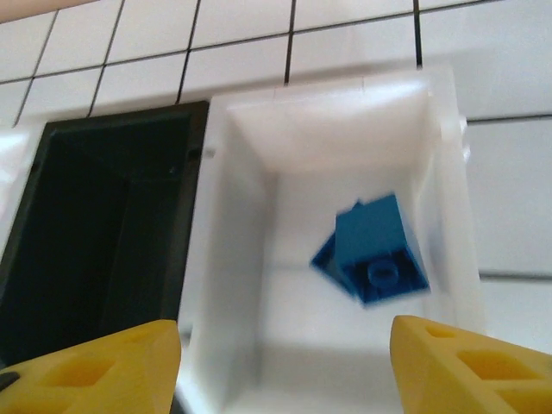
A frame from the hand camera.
> Relative to the gripper in the camera image, which side does the blurred blue brick at [375, 250] leave unoccupied, right or left?
Left
> If the blurred blue brick at [375, 250] slid straight away from the gripper, which way would it move across this image, right or left?
Right
